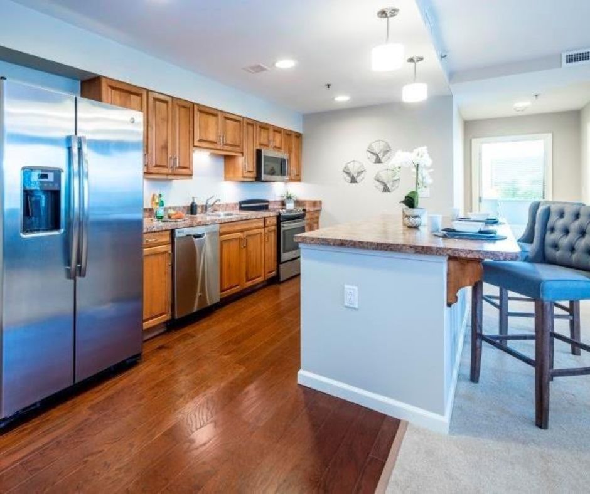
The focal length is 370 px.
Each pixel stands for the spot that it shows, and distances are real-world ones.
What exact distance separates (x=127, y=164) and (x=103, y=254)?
0.61m

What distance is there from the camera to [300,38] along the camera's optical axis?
9.95 feet

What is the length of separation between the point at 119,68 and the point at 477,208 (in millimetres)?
5931

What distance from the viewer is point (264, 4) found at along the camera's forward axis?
8.17 ft

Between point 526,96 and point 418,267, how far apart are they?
14.6 ft

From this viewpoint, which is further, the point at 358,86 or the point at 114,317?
the point at 358,86

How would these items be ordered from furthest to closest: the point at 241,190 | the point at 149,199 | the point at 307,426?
1. the point at 241,190
2. the point at 149,199
3. the point at 307,426

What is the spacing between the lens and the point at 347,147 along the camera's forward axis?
563 centimetres

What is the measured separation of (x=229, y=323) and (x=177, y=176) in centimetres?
154

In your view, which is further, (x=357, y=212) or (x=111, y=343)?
(x=357, y=212)

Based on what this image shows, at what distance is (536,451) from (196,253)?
110 inches

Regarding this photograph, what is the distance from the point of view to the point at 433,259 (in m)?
1.79

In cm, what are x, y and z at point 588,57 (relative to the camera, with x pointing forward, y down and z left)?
(368, -188, -290)

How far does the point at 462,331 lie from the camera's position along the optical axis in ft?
9.64

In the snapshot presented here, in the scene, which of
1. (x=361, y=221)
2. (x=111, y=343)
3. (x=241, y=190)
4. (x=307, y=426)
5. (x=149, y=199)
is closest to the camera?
(x=307, y=426)

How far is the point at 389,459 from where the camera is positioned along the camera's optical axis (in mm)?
1660

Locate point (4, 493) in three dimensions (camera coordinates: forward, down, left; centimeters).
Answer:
(148, 98, 115)

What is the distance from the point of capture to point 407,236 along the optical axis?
2.10 meters

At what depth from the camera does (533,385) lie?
2273mm

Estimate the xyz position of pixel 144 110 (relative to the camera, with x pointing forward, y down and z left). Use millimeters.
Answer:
(3322, -1216, 1339)

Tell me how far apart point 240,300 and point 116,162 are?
218 centimetres

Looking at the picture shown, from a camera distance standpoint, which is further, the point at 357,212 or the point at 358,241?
the point at 357,212

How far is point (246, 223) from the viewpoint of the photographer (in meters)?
4.24
